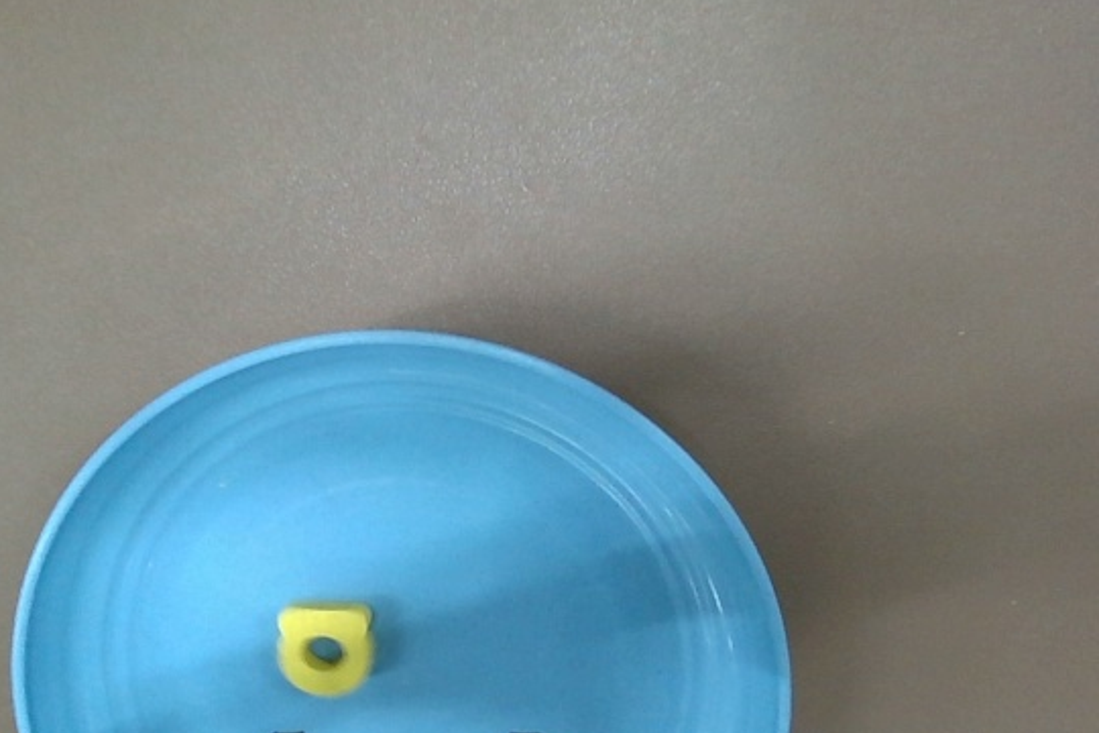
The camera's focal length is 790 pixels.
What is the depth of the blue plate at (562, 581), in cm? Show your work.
Physical size ≈ 19.0 cm
Edges: (15, 644), (784, 644)
Size in pixels = 784 - 15 = 769 px
Depth = focal length × physical size / size in pixels = 790 × 19.0 / 769 = 19.5 cm
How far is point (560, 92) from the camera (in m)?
0.186
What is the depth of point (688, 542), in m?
0.195
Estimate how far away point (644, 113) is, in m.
0.187
